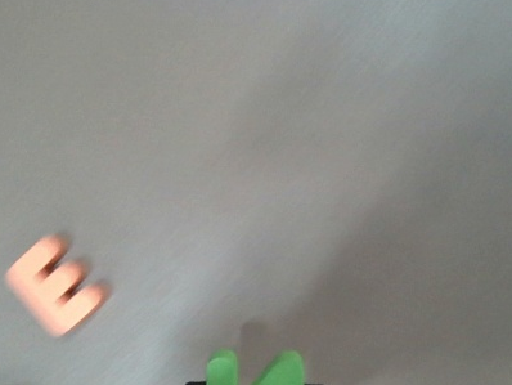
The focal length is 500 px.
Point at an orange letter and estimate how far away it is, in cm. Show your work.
Pixel: (43, 285)
Edges: (27, 251), (82, 319)
Size in the image = √((82 − 27)² + (319 − 251)²) = 87 px
Actual size ≈ 3.2 cm
Depth = focal length × actual size / size in the image = 500 × 3.2 / 87 = 18.4 cm
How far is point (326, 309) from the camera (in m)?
0.182
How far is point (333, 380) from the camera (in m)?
0.183
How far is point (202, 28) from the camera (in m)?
0.182
